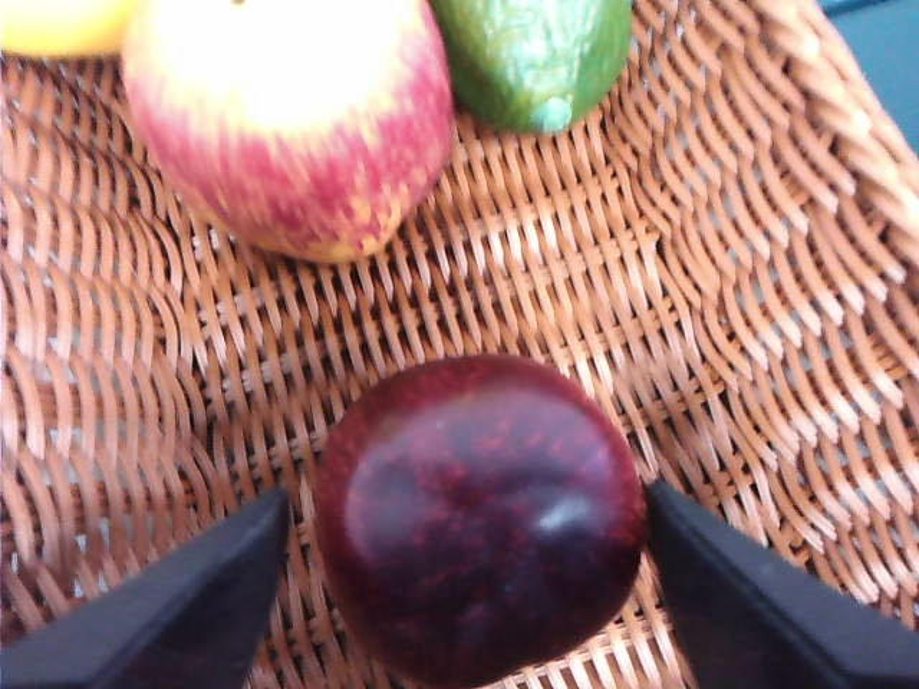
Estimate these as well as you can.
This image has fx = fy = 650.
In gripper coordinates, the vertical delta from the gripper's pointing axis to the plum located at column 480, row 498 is 11 mm up.
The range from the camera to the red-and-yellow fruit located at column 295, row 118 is 124 mm.
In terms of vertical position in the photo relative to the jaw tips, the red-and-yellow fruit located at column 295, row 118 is further up.
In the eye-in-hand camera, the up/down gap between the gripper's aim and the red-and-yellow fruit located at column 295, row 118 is 68 mm up.
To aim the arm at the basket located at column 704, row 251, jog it 59 mm to the right and 34 mm up.
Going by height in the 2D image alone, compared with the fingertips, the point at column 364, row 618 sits lower.
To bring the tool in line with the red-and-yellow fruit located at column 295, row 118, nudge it left.
